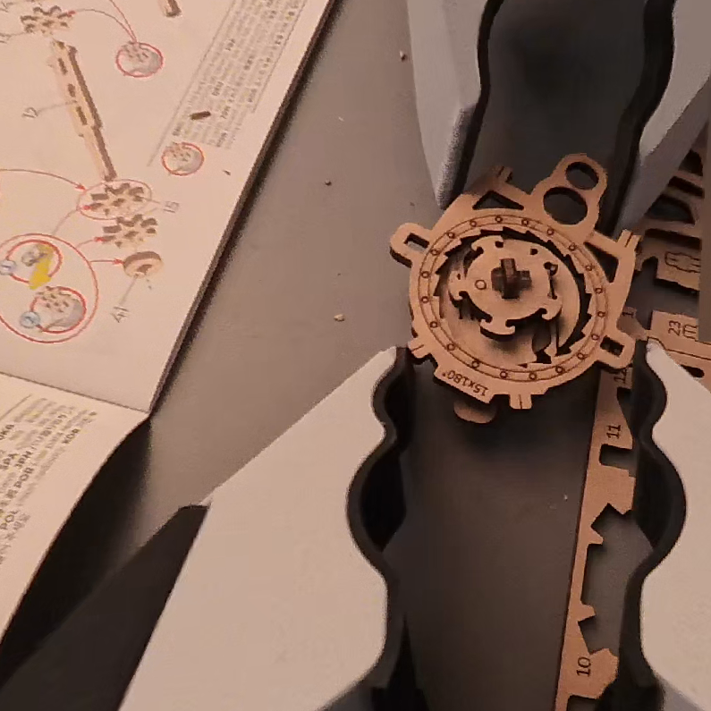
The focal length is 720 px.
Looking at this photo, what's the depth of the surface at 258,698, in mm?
71 millimeters
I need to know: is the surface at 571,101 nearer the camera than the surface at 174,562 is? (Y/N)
N
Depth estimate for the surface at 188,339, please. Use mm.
163 millimeters
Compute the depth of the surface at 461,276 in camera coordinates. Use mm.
149 millimeters
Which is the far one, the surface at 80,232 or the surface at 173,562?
the surface at 80,232
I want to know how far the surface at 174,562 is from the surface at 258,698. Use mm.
24 millimeters
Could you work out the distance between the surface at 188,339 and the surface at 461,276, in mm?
58 millimeters
